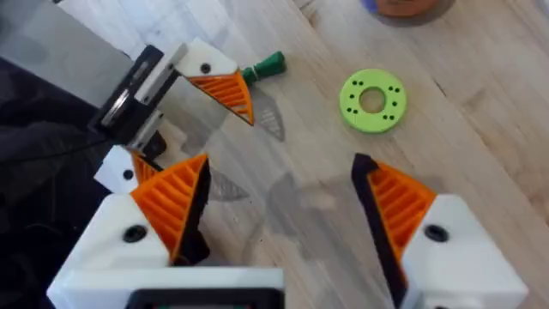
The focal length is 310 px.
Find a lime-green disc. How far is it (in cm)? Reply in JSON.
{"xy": [372, 78], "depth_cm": 42.9}
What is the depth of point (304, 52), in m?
0.465
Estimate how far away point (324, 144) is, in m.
0.455
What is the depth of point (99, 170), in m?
0.303
